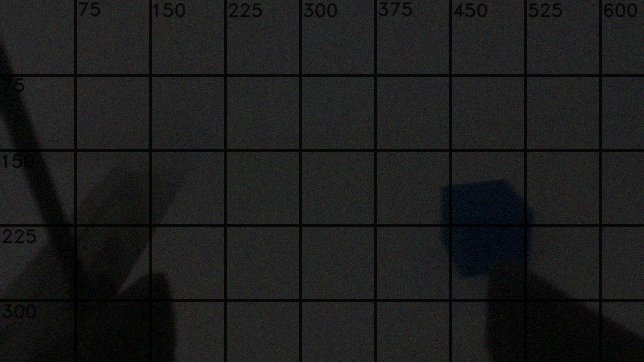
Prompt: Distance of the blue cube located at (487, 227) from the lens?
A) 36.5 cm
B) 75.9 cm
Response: A) 36.5 cm

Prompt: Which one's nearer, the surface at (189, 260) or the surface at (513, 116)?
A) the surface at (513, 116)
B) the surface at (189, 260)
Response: B) the surface at (189, 260)

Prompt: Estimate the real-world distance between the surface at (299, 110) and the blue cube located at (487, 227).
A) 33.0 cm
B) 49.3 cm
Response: A) 33.0 cm

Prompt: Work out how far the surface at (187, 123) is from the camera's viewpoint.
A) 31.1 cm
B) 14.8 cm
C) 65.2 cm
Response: C) 65.2 cm

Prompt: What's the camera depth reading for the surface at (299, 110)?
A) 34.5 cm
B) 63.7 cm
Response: B) 63.7 cm

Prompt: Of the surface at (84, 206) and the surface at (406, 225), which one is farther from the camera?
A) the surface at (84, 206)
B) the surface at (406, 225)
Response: A) the surface at (84, 206)

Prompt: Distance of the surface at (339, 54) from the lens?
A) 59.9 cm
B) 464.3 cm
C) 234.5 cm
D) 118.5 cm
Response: A) 59.9 cm

